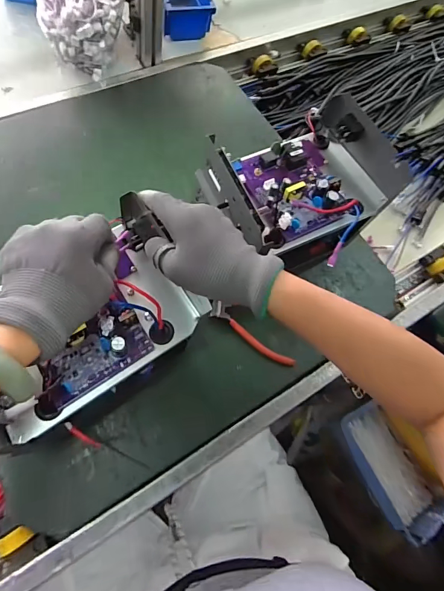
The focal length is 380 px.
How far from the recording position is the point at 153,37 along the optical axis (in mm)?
625

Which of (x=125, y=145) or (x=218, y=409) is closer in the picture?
(x=218, y=409)

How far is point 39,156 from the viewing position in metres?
0.58

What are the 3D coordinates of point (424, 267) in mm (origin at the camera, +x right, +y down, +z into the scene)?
(353, -58, 686)

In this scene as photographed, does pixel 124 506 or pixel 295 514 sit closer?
pixel 124 506

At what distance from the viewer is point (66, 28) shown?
0.56m

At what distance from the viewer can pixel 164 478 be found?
48.8 centimetres

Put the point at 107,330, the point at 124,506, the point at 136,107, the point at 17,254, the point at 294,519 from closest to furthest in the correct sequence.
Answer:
1. the point at 17,254
2. the point at 107,330
3. the point at 124,506
4. the point at 294,519
5. the point at 136,107

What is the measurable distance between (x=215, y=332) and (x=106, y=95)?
0.48m

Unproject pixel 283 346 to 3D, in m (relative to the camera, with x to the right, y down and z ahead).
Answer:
(0.085, 0.064, 0.561)

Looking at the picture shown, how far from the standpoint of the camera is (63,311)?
281mm

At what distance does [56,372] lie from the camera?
358 millimetres

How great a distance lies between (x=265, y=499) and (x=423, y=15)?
119.5 cm

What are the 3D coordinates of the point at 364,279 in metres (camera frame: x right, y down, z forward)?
(0.218, -0.032, 0.602)

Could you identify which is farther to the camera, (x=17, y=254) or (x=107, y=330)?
(x=107, y=330)

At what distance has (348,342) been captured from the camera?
14.03 inches

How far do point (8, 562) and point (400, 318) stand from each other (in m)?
0.58

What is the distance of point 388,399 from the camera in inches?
14.23

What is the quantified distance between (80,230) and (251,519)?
47.2 centimetres

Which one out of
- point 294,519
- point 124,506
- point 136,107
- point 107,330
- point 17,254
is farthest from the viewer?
point 136,107

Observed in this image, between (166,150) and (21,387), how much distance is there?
467mm

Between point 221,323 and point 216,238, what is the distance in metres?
0.23

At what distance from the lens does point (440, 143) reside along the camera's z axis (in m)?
0.84
